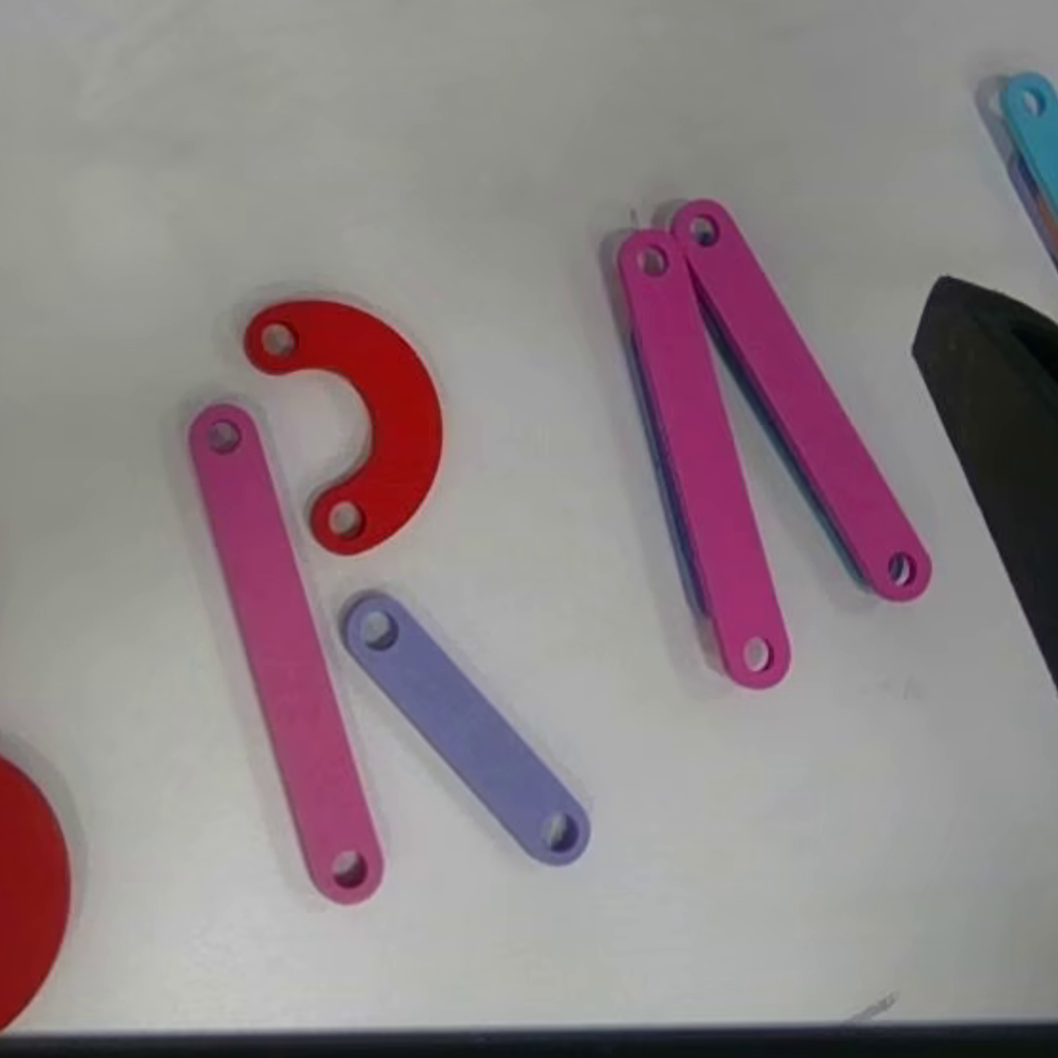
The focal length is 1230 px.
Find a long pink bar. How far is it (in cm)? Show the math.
Position in the image: (660, 296)
Edge pixels: (639, 230), (759, 687)
Size in the image = sqrt((759 - 639)**2 + (687 - 230)**2) = 472 px
Real size ~ 13.0 cm
Distance = focal length * real size / size in the image = 1230 * 13.0 / 472 = 33.9 cm
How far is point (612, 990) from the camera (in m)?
0.320
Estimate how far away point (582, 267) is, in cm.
35.4
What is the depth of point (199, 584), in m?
0.314
